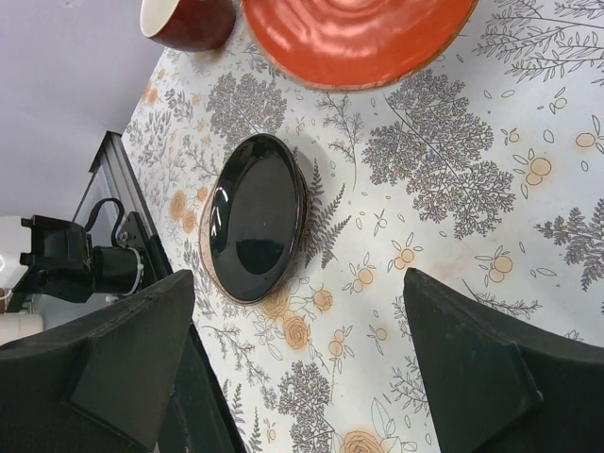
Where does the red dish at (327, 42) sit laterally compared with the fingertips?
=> With respect to the gripper tips, the lateral displacement of the red dish is 13 mm right.
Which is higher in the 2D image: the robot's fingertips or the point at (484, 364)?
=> In the 2D image, the robot's fingertips appear higher than the point at (484, 364).
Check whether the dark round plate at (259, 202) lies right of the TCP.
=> no
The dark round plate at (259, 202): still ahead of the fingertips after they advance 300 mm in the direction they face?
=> no
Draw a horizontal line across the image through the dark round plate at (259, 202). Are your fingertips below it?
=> Yes.
